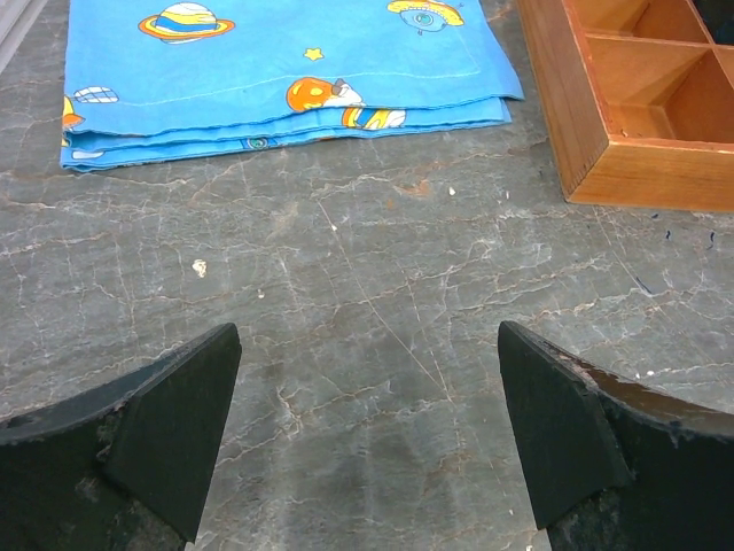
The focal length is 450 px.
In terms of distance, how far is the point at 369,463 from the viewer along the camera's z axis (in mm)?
186

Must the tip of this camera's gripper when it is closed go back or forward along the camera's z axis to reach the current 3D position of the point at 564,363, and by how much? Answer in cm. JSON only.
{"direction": "back", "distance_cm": 4.3}

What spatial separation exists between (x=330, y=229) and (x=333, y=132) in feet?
0.21

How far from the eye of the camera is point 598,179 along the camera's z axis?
24.4cm

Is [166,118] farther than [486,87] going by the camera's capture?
No

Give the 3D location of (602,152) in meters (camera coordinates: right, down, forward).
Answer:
(0.116, -0.062, 0.226)

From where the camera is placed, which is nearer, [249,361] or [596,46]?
[249,361]

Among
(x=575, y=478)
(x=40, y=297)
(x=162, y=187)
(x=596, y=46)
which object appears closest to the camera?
(x=575, y=478)

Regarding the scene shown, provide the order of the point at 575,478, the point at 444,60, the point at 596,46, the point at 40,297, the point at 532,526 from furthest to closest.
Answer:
the point at 444,60, the point at 596,46, the point at 40,297, the point at 532,526, the point at 575,478

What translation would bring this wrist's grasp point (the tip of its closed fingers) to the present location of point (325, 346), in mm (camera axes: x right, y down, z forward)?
(-20, 14, 60)

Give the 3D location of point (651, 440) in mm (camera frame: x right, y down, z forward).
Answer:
(42, 25, 67)

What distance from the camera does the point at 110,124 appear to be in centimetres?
24.5

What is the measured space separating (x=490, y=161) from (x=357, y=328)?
137 millimetres

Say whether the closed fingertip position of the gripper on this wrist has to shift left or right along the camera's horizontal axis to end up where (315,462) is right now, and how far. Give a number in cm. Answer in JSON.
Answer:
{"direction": "left", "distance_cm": 2.2}

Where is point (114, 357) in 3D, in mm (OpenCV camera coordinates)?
(-116, 37, 198)

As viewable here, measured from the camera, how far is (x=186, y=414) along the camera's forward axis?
0.11 meters

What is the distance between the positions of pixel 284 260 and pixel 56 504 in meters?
0.17

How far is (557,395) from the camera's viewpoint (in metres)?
0.10

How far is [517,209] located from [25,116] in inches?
11.53

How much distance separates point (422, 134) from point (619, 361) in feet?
0.56

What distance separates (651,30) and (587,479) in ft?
1.16

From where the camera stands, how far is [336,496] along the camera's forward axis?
0.18 m

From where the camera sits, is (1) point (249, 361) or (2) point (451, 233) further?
(2) point (451, 233)

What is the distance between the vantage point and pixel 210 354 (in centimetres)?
12.3

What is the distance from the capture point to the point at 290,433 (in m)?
0.19

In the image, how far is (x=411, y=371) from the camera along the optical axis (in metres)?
0.21

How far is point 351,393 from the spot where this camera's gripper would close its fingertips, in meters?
0.06
